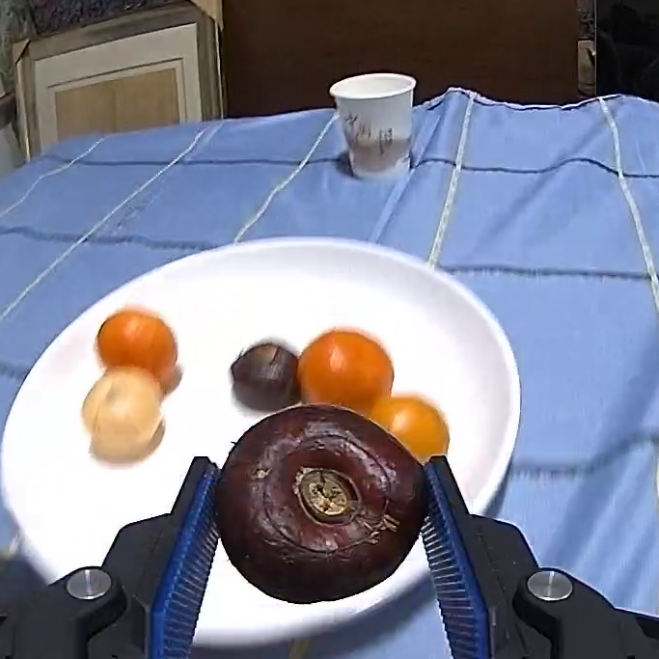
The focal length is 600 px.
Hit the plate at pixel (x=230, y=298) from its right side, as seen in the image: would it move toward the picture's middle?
No

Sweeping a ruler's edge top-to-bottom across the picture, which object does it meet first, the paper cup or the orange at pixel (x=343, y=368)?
The paper cup

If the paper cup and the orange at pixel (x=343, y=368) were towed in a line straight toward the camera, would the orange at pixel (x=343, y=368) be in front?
Yes

